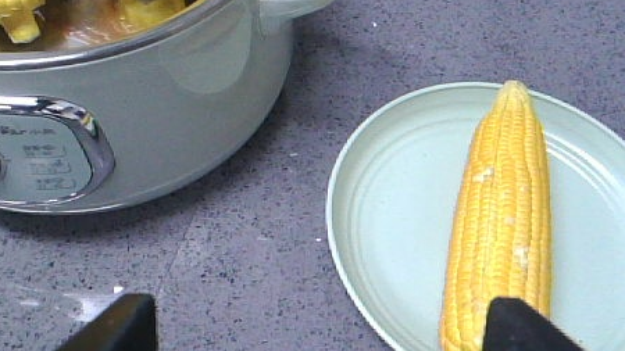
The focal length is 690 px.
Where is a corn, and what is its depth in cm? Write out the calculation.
Location: (499, 251)
Edges: (453, 223), (550, 235)
Size in the image = sqrt((550 - 453)^2 + (235 - 223)^2) = 98 px
Physical size ≈ 4.9 cm
Depth = focal length * physical size / size in the image = 690 * 4.9 / 98 = 34.5 cm
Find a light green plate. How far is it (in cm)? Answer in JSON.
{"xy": [620, 237], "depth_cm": 39.3}
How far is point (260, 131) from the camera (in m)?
0.434
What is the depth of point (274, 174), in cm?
41.7
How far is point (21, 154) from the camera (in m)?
0.305
